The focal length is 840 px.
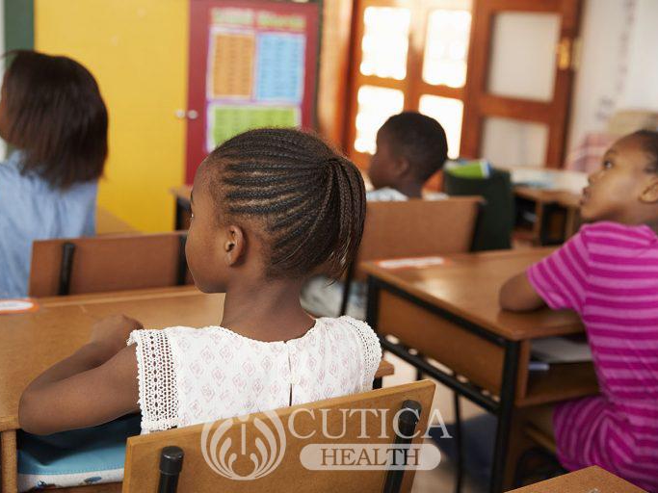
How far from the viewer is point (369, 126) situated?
24.5 ft

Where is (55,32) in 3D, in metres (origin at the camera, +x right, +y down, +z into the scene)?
(-1.34, -1.05, 4.07)

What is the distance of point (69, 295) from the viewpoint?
74.1 inches

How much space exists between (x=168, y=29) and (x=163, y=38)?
0.05 meters

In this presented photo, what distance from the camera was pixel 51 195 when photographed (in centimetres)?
226

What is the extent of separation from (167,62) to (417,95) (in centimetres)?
284

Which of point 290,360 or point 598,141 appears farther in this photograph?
point 598,141

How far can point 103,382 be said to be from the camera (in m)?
1.11

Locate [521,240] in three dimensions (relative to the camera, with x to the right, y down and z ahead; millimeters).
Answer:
(1004, -33, 4382)

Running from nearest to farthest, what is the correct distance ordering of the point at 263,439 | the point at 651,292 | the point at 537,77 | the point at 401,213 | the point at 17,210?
the point at 263,439
the point at 651,292
the point at 17,210
the point at 401,213
the point at 537,77

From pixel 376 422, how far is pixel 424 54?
592 centimetres

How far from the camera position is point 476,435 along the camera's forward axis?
3.05m

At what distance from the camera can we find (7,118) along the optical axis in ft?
7.13

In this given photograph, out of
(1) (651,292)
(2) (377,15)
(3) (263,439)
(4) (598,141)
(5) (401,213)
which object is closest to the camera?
(3) (263,439)

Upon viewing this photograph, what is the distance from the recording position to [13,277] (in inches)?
89.7

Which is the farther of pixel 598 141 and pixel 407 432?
pixel 598 141

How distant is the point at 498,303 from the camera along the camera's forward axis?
2.09 meters

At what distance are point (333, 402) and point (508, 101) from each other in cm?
497

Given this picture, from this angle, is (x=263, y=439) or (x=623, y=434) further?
(x=623, y=434)

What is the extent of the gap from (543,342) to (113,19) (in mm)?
2926

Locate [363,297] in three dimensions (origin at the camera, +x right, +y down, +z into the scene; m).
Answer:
(0.12, 0.18, 2.99)

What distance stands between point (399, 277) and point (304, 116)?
289 centimetres

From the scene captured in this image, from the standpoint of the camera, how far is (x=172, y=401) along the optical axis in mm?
1112
